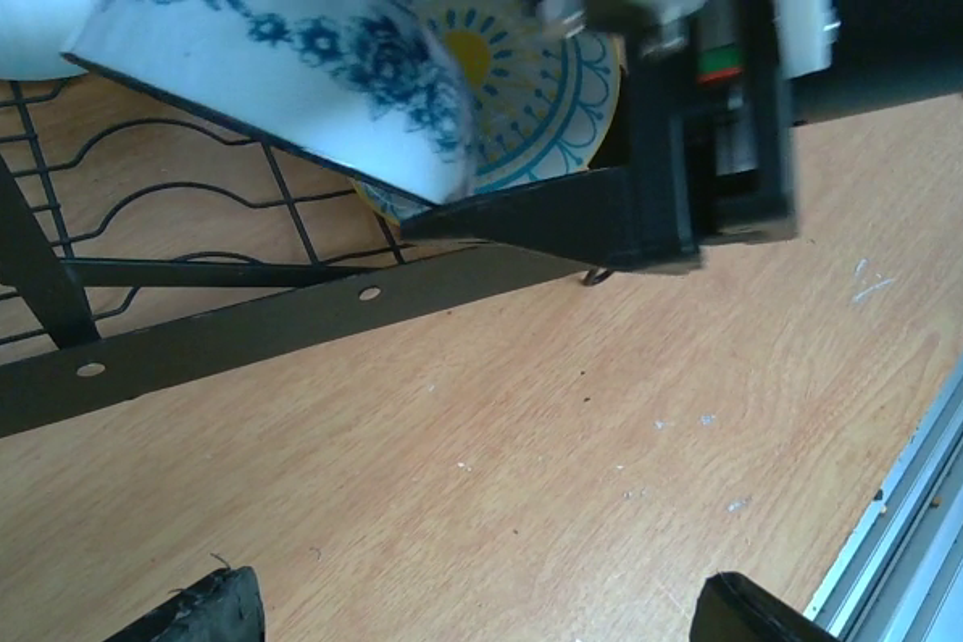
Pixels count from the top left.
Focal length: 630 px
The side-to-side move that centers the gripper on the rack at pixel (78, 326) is 0.119 m to the left.
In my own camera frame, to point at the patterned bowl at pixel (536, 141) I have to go up.
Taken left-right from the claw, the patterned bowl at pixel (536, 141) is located 0.025 m to the right.
